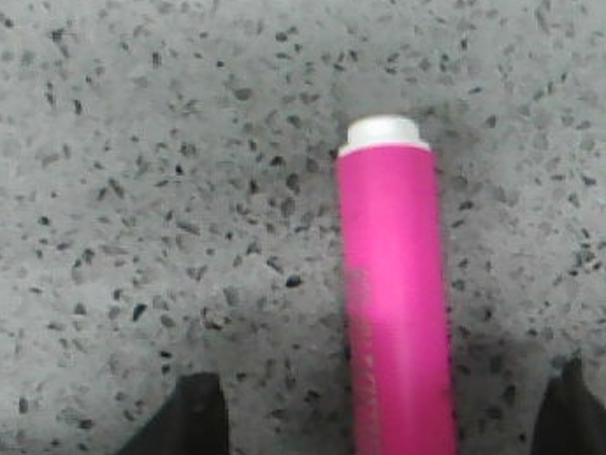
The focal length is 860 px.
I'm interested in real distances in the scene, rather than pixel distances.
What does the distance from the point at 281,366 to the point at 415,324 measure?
0.083 feet

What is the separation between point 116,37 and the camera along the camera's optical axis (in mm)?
152

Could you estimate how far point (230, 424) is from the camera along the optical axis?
14.3 centimetres

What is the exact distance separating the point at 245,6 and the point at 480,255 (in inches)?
2.35

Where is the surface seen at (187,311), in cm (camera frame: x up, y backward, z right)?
(-1.4, -14.5, -1.9)

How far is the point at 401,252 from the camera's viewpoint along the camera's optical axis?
0.13 metres

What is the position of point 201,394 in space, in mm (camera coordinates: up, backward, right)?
(-20, -106, -12)

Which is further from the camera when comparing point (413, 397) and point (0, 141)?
point (0, 141)

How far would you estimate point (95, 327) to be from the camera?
145 millimetres

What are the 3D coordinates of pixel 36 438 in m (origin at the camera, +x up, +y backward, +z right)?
(-0.033, -0.143, -0.042)

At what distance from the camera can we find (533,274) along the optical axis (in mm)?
144

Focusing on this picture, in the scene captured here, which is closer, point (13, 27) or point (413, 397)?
point (413, 397)

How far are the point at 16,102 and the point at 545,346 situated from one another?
98 mm

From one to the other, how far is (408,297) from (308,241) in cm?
2.3

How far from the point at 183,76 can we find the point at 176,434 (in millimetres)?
74

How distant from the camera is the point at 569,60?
0.487 ft

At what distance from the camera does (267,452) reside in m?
0.14

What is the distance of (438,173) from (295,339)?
3.7 cm

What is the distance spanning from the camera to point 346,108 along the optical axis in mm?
149

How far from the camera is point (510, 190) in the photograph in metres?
0.15
